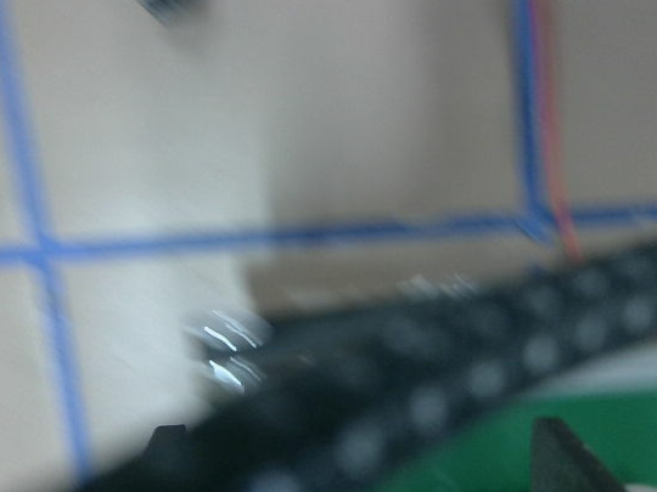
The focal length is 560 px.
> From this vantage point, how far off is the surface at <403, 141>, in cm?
approximately 26.9 cm
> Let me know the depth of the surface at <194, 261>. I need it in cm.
approximately 28.2 cm
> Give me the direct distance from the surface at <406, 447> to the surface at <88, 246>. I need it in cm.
approximately 18.7 cm
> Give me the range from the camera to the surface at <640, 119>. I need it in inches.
approximately 10.5 in
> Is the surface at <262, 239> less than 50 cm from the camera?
yes
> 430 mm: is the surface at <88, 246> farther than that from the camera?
no
